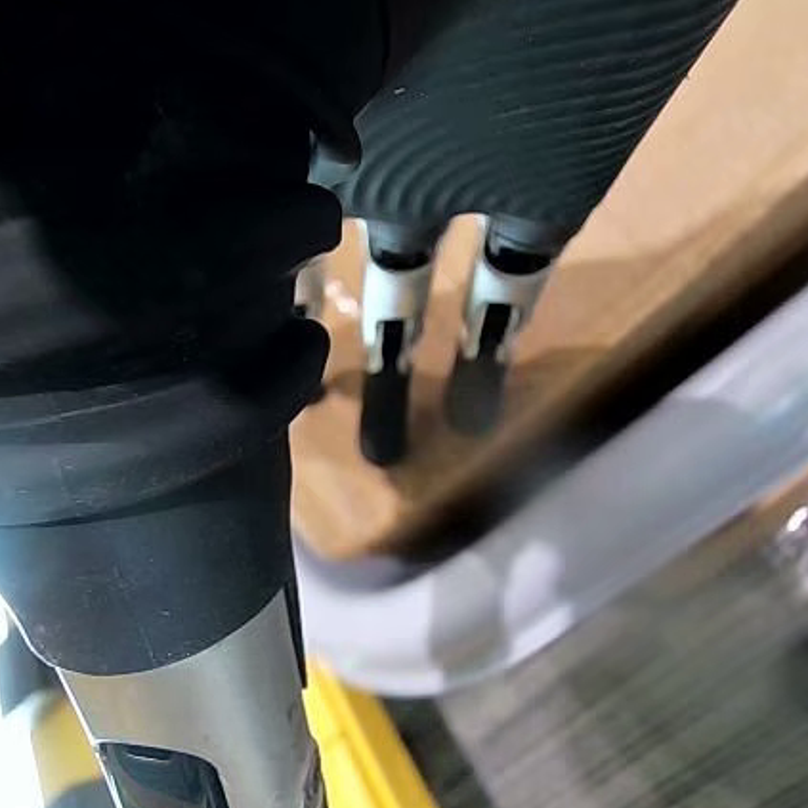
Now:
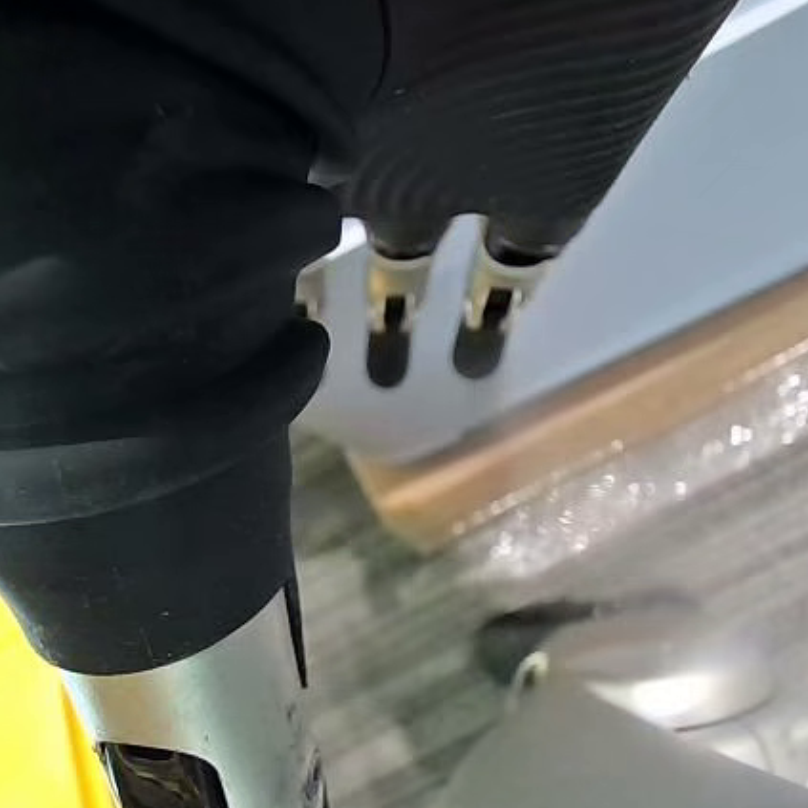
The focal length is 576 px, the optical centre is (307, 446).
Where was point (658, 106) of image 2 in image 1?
on the gripper
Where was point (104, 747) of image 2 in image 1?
on the gripper
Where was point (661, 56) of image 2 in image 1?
on the gripper
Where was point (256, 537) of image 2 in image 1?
on the gripper
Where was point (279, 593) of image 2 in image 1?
on the gripper
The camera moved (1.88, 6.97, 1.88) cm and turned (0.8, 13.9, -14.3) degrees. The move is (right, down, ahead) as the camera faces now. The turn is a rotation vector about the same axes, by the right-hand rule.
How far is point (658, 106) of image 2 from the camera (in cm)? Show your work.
Same point in image 1: it moves with the camera, so can't triangulate
Depth by eye ≈ 7.9 cm
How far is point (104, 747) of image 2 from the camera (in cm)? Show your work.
Same point in image 1: it moves with the camera, so can't triangulate
Depth by eye ≈ 8.5 cm
